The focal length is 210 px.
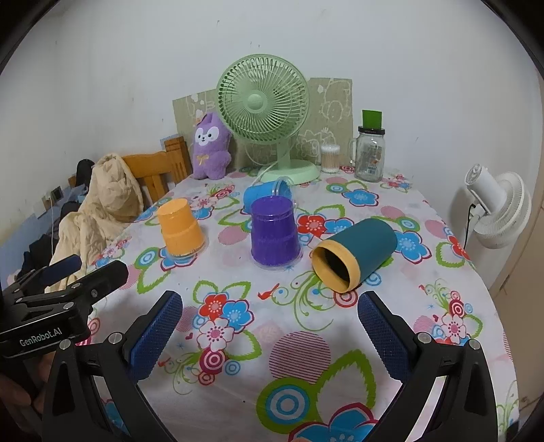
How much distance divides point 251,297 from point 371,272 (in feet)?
0.48

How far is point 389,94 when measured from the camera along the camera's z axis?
45.2cm

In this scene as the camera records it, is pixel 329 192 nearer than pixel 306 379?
No

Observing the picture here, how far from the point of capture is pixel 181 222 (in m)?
0.29

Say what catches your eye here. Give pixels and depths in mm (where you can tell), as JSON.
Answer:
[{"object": "orange cup", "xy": [180, 228], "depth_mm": 288}, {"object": "purple cup", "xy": [274, 231], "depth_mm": 249}, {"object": "blue cup", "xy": [267, 192]}]

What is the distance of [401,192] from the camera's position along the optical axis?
43.3 cm

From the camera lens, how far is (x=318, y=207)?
405 millimetres

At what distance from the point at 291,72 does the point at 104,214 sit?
31.12 inches

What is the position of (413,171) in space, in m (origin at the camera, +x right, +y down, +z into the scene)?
(0.486, -0.207, 0.566)

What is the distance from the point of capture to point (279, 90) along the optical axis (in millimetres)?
358

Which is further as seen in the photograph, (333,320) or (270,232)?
(270,232)

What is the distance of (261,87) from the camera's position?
0.36 meters

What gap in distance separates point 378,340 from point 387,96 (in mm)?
668

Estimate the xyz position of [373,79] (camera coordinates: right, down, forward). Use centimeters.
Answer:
(30.6, -45.2, 43.9)

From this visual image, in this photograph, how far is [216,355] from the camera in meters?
0.18

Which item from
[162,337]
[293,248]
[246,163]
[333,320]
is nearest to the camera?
[162,337]

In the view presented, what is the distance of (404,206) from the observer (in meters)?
0.38

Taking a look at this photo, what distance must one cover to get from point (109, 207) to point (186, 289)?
2.046ft
